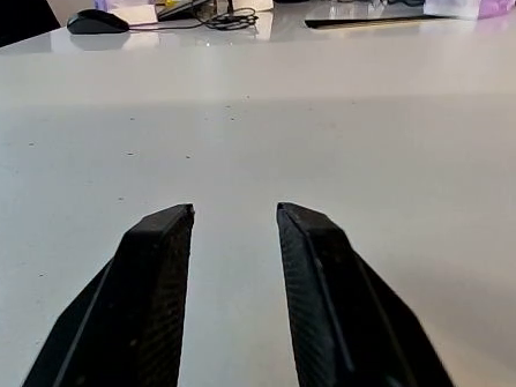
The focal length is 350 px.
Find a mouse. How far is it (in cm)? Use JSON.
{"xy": [95, 23], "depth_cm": 63.1}
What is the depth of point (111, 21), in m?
0.626
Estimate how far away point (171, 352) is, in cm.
7.4
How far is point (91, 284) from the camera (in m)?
0.068
